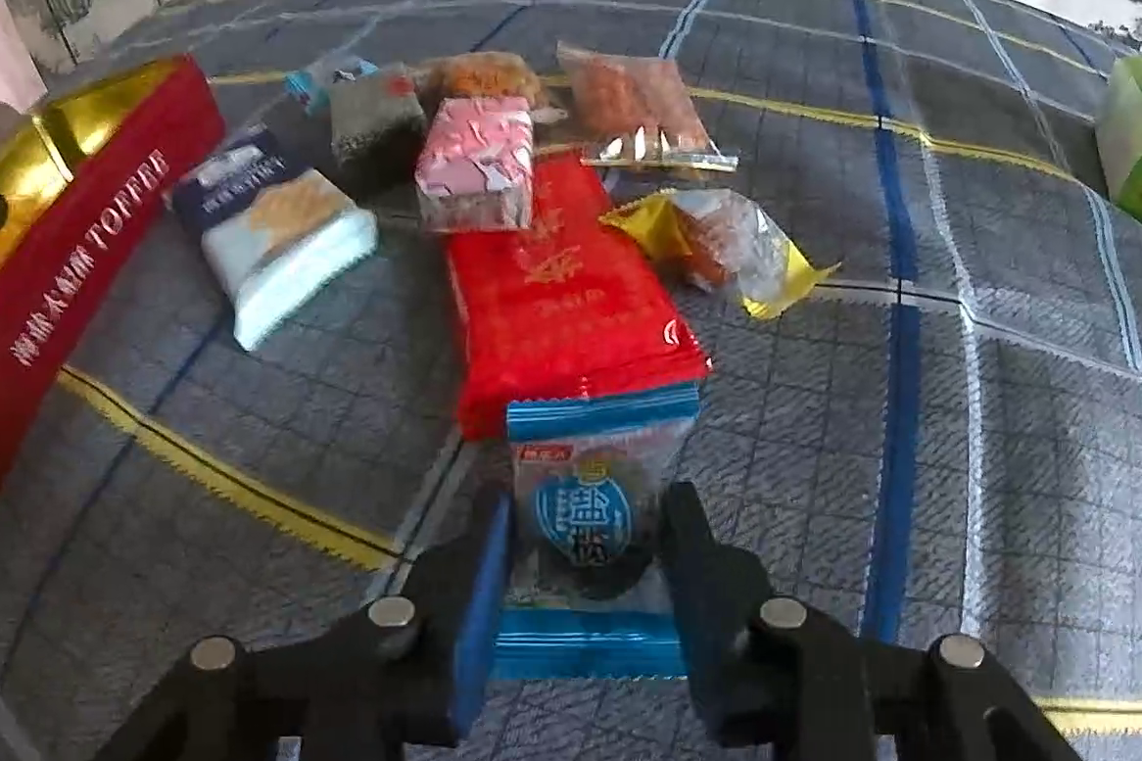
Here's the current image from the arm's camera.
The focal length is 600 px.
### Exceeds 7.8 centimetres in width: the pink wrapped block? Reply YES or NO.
NO.

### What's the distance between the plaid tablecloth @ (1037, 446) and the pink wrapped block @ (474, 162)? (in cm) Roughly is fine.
About 18 centimetres.

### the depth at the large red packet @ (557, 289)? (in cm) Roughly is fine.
About 16 centimetres.

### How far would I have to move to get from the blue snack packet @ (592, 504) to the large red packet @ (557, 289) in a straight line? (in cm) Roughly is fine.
About 6 centimetres.

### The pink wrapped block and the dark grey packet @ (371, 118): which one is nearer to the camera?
The pink wrapped block.

